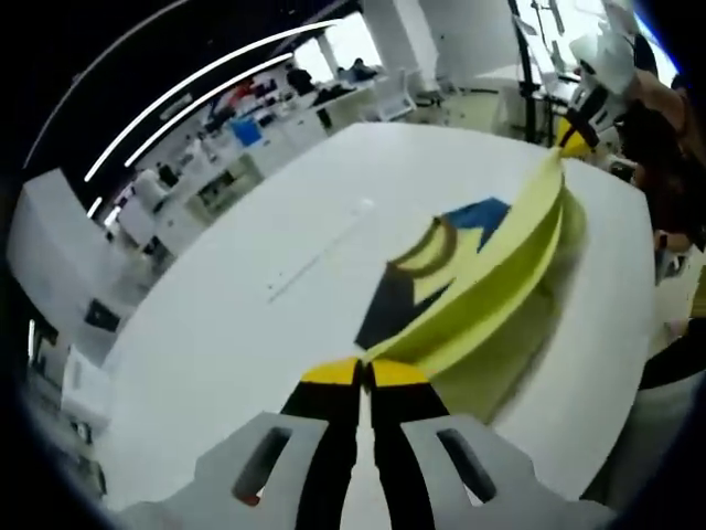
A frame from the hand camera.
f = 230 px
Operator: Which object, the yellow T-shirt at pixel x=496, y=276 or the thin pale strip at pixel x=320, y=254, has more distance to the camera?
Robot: thin pale strip
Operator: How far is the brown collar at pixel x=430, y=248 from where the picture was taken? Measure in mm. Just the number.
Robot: 350
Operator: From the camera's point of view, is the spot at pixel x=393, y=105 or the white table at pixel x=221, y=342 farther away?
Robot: spot at pixel x=393, y=105
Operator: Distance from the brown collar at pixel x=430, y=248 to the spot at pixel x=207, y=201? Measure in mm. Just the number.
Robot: 4507
